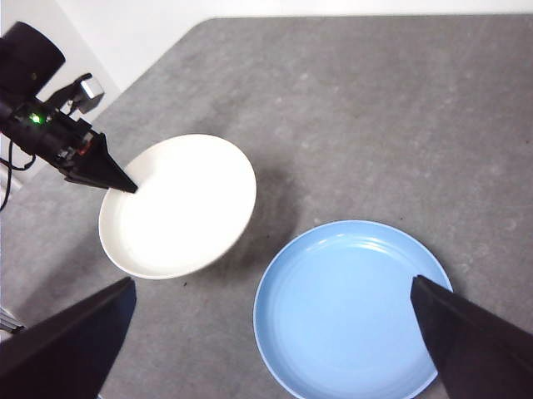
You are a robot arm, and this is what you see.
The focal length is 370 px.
**Is the blue plate seen at (355, 307) currently positioned right of the claw?**
yes

**On the image's horizontal axis, does the blue plate seen at (355, 307) fall left or right of the white plate seen at (179, 208)?**
right

**The blue plate seen at (355, 307) won't move. To reach it, does the white plate seen at (179, 208) go up or down in the image?**
down

